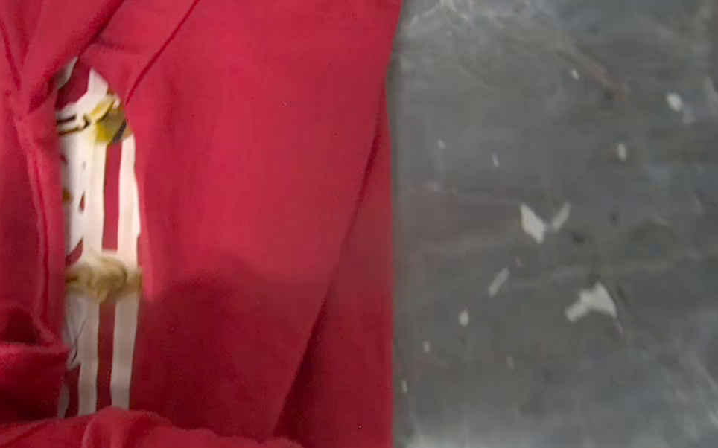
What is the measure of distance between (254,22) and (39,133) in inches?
3.22

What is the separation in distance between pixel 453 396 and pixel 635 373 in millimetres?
44

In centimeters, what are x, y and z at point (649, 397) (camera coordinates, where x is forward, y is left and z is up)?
(15.7, -7.1, -4.3)

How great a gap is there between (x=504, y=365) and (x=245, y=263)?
7.8cm

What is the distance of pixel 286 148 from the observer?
0.155 metres

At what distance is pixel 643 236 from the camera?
6.38 inches

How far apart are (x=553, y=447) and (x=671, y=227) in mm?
61

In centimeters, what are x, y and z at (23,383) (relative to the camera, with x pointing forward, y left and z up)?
(12.9, 10.2, -4.6)

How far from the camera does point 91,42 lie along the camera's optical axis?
0.160 metres

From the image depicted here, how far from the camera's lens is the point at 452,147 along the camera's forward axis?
6.51 inches

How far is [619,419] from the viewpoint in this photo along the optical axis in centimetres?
15.6

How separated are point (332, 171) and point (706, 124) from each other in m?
0.092

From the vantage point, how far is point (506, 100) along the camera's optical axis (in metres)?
0.167

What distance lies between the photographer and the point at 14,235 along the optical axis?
0.155m

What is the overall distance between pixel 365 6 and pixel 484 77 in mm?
39

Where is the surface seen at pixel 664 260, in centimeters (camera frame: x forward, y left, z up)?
(16.1, -7.3, -1.0)

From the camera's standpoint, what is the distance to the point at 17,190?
15.7 centimetres

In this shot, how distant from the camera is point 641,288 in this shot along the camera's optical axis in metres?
0.160
